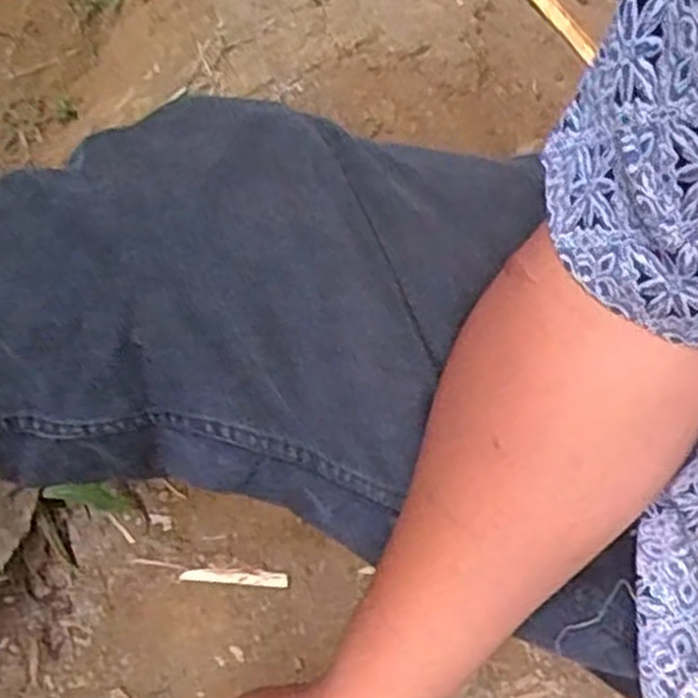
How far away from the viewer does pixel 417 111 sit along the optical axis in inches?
28.30

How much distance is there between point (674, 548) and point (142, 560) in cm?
39.3

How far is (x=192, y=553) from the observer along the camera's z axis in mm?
613

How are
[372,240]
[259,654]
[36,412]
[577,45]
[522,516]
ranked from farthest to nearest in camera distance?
[577,45] > [259,654] > [36,412] > [372,240] > [522,516]

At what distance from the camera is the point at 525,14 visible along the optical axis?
2.762 ft

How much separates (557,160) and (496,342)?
7.4cm

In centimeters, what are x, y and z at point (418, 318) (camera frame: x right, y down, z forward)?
(3.1, -1.3, 37.8)

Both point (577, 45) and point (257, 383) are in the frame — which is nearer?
point (257, 383)

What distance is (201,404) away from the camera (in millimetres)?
410

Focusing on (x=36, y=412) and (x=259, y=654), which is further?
(x=259, y=654)

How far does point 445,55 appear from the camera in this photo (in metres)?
0.743

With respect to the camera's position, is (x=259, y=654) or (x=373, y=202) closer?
(x=373, y=202)

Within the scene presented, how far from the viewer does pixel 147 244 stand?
38.2 centimetres

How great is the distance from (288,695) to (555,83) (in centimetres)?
59.8

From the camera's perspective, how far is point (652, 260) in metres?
0.287

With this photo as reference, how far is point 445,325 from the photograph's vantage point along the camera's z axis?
14.92 inches

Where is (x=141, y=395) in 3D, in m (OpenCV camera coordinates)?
(-0.101, 0.023, 0.413)

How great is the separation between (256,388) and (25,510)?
0.252 m

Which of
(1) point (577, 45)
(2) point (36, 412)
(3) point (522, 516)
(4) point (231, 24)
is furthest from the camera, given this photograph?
(1) point (577, 45)

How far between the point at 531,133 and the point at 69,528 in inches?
19.85

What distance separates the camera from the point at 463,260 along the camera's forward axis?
38.3cm

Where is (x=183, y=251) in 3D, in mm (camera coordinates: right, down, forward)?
(-74, -44, 382)

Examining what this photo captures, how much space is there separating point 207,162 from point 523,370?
17.4cm
